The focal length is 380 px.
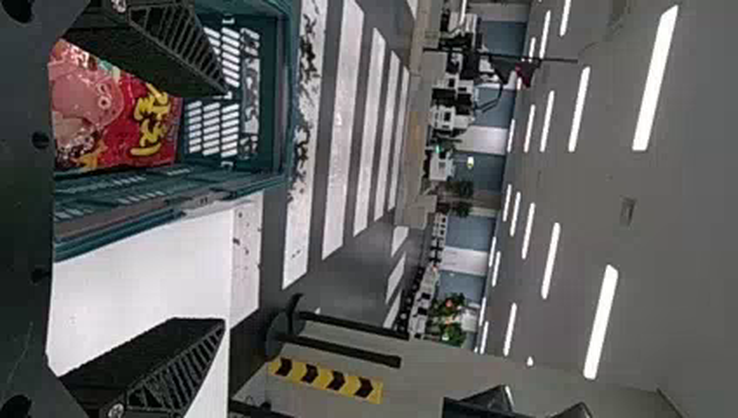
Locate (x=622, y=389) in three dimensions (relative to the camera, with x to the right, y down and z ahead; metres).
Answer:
(1.813, 1.306, 2.679)

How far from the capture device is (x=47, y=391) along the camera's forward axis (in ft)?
0.40

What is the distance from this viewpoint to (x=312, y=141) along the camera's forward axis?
109.58 inches

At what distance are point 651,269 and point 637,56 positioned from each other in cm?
233.7

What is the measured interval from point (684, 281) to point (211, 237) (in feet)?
10.53

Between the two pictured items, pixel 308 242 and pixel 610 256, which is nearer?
pixel 308 242

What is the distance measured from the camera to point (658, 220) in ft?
10.05

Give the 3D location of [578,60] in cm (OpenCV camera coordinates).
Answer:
(340.6, -239.5, 608.8)

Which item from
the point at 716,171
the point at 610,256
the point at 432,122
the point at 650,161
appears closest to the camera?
the point at 716,171

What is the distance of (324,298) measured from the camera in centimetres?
358.9

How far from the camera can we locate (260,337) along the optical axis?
242.3 cm

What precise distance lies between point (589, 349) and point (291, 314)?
10.511 feet

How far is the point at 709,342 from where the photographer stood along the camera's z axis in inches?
90.46

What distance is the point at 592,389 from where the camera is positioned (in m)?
2.64

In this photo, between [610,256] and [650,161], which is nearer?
[650,161]

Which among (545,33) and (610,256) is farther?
(545,33)

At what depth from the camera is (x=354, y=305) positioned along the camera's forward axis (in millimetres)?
4758

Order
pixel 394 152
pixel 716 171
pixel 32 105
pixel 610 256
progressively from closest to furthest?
pixel 32 105
pixel 716 171
pixel 610 256
pixel 394 152

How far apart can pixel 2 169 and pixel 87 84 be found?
0.800 feet

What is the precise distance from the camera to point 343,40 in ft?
10.10

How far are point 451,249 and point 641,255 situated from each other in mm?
11270

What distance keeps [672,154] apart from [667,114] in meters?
0.41

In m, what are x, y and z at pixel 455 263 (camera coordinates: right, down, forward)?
(3.273, 2.160, 14.392)
